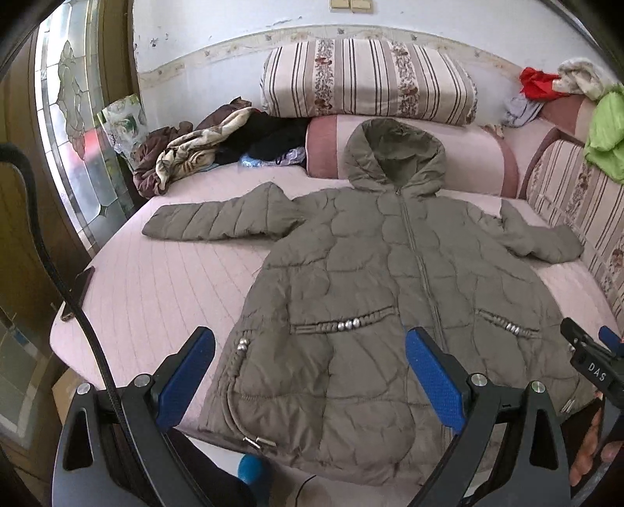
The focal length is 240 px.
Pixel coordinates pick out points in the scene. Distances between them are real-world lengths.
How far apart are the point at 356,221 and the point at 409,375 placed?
0.322 metres

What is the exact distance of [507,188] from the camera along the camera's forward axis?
2.159ft

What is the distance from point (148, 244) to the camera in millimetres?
500

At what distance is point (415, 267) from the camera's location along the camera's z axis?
368 millimetres

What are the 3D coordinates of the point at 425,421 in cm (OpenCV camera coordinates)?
(11.7, 16.3, 18.5)

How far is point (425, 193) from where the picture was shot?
558 mm

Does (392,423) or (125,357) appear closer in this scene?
(392,423)

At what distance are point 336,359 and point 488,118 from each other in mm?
1196

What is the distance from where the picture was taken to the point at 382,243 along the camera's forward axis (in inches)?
16.39

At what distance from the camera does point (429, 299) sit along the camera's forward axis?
314 millimetres

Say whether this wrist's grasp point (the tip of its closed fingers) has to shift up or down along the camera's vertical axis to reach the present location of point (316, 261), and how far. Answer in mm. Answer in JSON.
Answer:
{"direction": "up", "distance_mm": 35}

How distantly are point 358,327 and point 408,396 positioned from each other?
107 mm

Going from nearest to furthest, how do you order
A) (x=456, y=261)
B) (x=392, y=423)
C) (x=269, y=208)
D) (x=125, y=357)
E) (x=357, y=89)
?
(x=392, y=423) → (x=125, y=357) → (x=456, y=261) → (x=269, y=208) → (x=357, y=89)

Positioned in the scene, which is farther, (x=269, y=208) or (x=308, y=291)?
(x=269, y=208)

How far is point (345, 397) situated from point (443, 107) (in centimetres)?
88.1

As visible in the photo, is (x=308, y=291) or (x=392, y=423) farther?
(x=308, y=291)

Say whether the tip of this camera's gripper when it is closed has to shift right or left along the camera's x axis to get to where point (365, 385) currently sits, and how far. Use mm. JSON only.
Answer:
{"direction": "right", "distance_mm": 58}

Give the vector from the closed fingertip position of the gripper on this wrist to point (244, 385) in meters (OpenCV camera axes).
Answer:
(-0.066, 0.092, 0.085)

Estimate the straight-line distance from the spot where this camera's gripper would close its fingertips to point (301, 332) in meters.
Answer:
0.166

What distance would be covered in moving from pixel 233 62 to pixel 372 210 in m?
0.944

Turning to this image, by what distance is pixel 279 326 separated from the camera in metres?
0.285

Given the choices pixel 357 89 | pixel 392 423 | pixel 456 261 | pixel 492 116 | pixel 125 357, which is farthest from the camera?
pixel 492 116

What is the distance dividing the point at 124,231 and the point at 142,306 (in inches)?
15.08

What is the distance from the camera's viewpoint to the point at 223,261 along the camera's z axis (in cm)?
43.6

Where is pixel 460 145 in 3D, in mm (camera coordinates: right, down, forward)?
(520, -403, 645)

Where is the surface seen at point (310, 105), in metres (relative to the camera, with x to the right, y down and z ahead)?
(0.001, -0.541, 0.710)

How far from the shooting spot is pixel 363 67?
0.611 metres
